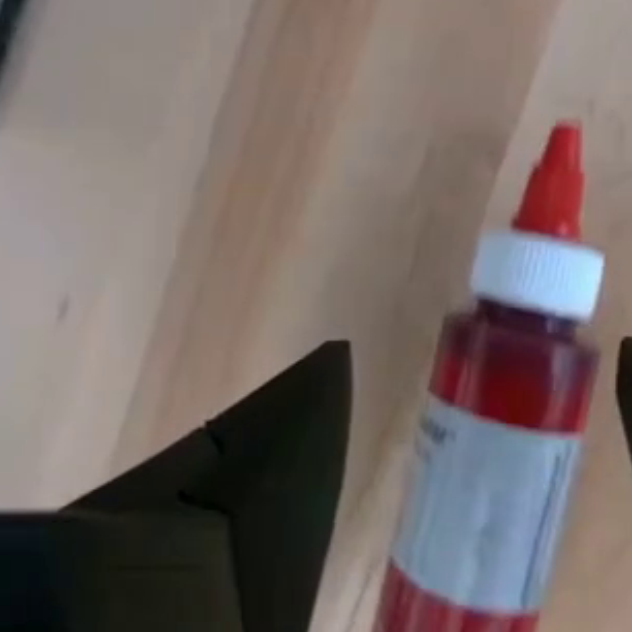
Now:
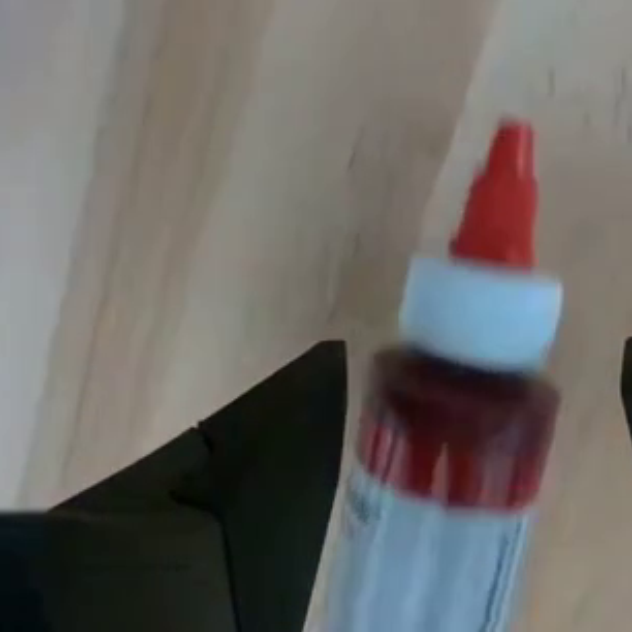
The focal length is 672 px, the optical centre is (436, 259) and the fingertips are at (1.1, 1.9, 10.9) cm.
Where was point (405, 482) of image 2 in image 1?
[477, 408]
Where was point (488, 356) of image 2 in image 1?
[545, 306]
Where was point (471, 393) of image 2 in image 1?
[531, 336]
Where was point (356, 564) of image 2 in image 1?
[430, 481]
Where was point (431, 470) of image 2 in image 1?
[498, 398]
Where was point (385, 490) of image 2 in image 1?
[460, 415]
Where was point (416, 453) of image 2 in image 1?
[486, 385]
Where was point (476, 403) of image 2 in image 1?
[535, 344]
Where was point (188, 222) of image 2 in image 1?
[283, 212]
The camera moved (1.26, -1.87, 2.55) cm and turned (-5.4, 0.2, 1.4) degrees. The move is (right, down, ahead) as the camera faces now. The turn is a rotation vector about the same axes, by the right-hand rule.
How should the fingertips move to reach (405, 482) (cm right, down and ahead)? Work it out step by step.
In image 1: (477, 408)
Lens distortion: small
Without the rotation = (477, 408) rotated by (5.4, -0.2, -1.4) degrees = (477, 342)
Parallax in y = 342 − 482 = -140 px
Pixels from centre = 342 − 259 = 83 px
Depth = (focal length × move down − pixels from centre × move ahead) / parallax = (672 × (-1.87) − 83 × 2.55) / (-140) = (-1256.64 − 211.65) / (-140) = -1468.29 / (-140) = 10.5 cm
Right of the camera = (x − centre x) × depth / focal length = (405 − 436) × 10.5 / 672 = -0.5 cm
Down from the camera = (y − centre y) × depth / focal length = (482 − 259) × 10.5 / 672 = 3.5 cm
From the fingertips = (right, down, depth) − fingertips = (-0.5, 3.5, 10.5) − (1.1, 1.9, 10.9) = (-1.6, 1.6, -0.4) cm
Between the fingers? maybe
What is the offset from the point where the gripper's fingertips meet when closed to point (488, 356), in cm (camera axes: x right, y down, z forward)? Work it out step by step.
In image 1: (545, 306)
Lens distortion: small
Without the rotation = (545, 306) rotated by (5.4, -0.2, -1.4) degrees = (543, 240)
Parallax in y = 240 − 356 = -116 px
Pixels from centre = 240 − 259 = -19 px
Depth = (focal length × move down − pixels from centre × move ahead) / parallax = (672 × (-1.87) − (-19) × 2.55) / (-116) = (-1256.64 − (-48.45)) / (-116) = -1208.19 / (-116) = 10.4 cm
Right of the camera = (x − centre x) × depth / focal length = (488 − 436) × 10.4 / 672 = 0.8 cm
Down from the camera = (y − centre y) × depth / focal length = (356 − 259) × 10.4 / 672 = 1.5 cm
From the fingertips = (right, down, depth) − fingertips = (0.8, 1.5, 10.4) − (1.1, 1.9, 10.9) = (-0.3, -0.4, -0.5) cm
Between the fingers? yes
